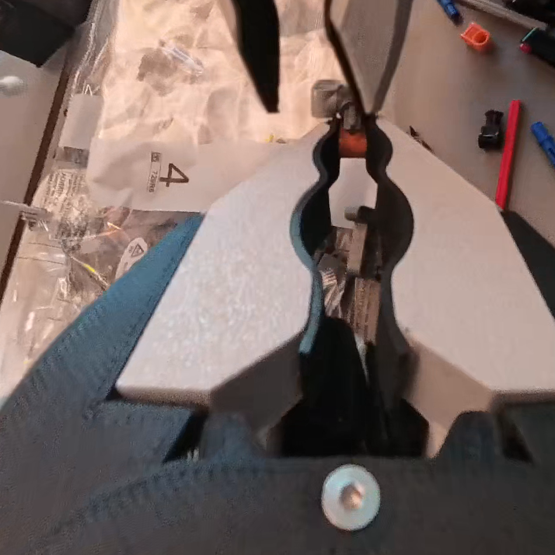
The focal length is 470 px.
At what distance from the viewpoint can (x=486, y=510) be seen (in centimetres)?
5.2

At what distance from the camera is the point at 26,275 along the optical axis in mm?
350

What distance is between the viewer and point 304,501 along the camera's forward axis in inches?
2.19

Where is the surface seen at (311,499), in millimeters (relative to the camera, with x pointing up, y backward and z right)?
(-22, -56, 4)

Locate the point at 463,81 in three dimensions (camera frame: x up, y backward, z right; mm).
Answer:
(88, -189, 84)

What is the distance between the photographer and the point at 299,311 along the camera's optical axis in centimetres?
7.8

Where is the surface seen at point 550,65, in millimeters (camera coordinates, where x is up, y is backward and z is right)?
(86, -164, 111)

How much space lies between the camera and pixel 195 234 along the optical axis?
94 millimetres

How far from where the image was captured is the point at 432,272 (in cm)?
8.0

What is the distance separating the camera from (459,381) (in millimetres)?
66

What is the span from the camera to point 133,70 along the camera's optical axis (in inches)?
11.40

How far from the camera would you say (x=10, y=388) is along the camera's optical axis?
37.5cm
